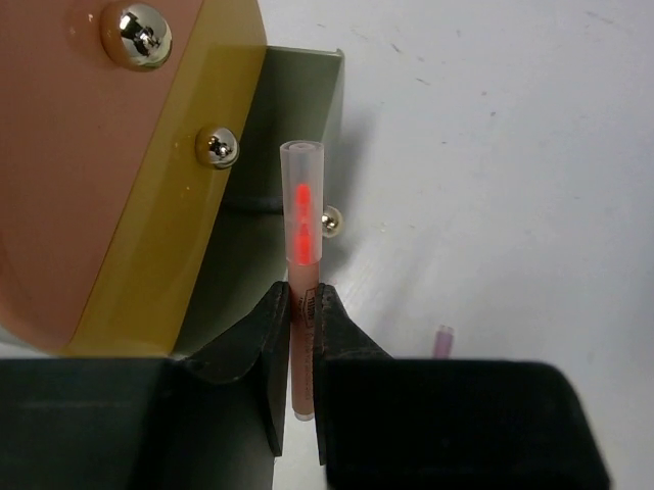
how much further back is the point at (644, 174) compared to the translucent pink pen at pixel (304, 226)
19.1 cm.
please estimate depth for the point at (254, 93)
26.7 cm.
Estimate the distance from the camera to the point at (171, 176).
18.0 cm.
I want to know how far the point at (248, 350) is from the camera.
8.4 cm.
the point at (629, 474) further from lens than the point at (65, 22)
Yes.
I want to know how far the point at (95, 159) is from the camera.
13.6 cm.
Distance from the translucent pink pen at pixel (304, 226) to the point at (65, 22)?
9.1 cm.
